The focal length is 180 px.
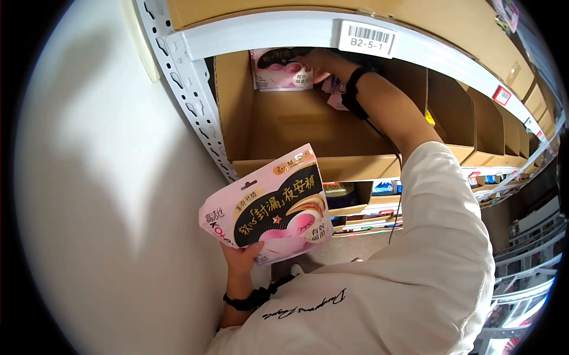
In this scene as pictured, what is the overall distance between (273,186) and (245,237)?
9.8cm

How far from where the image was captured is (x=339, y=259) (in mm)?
1477

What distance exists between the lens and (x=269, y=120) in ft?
1.711

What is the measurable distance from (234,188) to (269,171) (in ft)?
0.195

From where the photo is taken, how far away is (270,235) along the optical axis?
11.15 inches

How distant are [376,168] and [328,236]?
0.583 ft

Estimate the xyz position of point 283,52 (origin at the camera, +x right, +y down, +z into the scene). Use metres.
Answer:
(-0.032, -0.359, 0.444)

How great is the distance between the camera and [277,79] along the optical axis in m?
0.531

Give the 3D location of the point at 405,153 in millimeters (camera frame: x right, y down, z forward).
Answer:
(176, -34, 248)

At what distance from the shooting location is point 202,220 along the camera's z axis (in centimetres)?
26.0

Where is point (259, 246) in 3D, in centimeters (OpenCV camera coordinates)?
(-5.9, 12.3, 29.5)

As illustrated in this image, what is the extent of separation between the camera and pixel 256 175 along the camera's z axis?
26.5 cm

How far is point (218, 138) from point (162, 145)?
10.8cm

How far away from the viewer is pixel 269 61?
46.8 cm

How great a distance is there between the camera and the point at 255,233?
0.275 meters

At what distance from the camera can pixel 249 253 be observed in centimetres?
29.8

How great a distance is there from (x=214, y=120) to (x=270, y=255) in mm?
265
